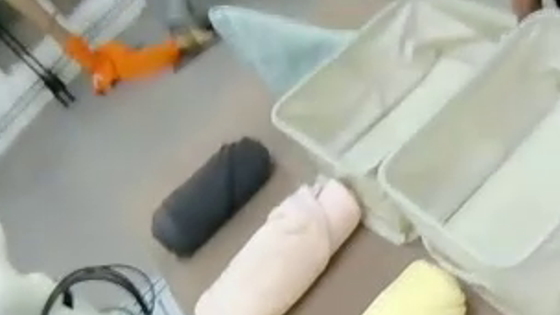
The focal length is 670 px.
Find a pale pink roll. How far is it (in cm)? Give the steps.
Pixel: (304, 231)
Endpoints: (247, 242), (306, 289)
Size in pixels = √((306 - 247)² + (289 - 242)²) = 75 px
Actual size ≈ 9.1 cm
Depth = focal length · actual size / size in pixels = 670 · 9.1 / 75 = 81.3 cm
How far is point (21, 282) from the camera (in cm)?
91.2
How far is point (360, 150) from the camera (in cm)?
92.6
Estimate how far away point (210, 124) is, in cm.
117.8
